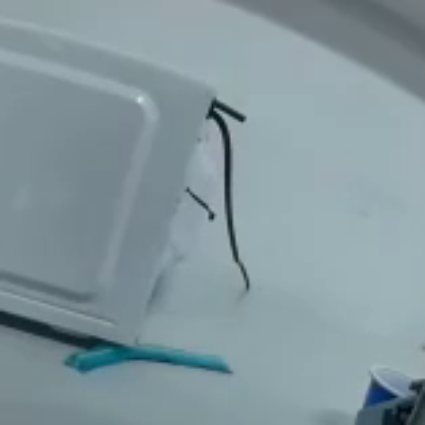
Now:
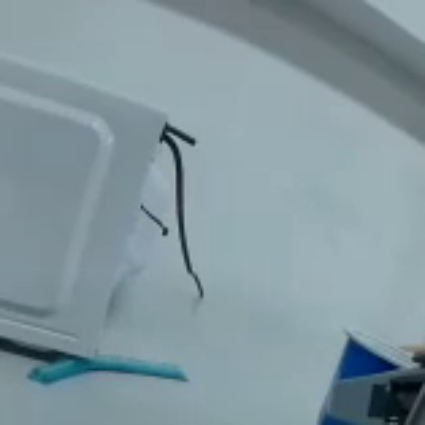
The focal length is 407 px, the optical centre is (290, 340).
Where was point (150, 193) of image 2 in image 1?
[196, 175]
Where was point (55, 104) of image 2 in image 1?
[98, 79]
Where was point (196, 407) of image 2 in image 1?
[239, 399]
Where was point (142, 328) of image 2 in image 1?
[185, 317]
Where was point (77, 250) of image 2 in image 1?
[119, 231]
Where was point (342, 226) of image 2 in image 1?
[392, 219]
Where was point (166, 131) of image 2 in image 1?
[214, 107]
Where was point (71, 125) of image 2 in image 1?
[114, 101]
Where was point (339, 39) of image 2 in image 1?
[390, 26]
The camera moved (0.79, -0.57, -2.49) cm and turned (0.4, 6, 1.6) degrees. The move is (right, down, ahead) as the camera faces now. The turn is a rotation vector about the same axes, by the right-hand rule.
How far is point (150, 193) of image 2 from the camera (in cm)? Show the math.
In image 1: (196, 175)
Lens distortion: too large to triangulate
Depth ≈ 43.3 cm
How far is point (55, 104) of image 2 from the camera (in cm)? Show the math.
In image 1: (98, 79)
Lens distortion: too large to triangulate
Depth ≈ 28.2 cm
